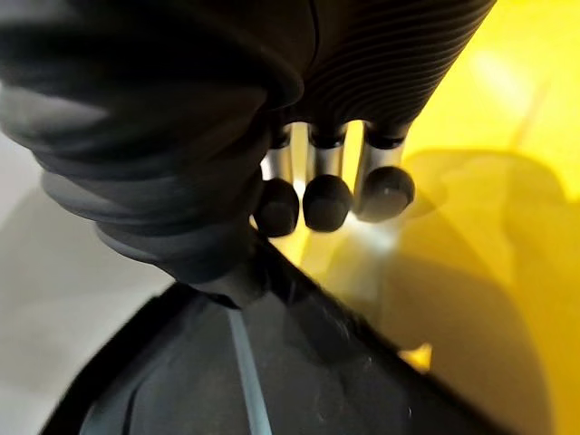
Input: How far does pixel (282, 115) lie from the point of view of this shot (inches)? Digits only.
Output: 3.3
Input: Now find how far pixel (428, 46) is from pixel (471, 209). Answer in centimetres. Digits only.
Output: 9.7
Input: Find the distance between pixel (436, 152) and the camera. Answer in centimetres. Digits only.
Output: 14.5
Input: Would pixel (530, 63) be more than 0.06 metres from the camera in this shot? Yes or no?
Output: yes
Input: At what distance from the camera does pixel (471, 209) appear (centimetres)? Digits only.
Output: 13.2
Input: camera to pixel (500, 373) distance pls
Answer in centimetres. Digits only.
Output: 11.4
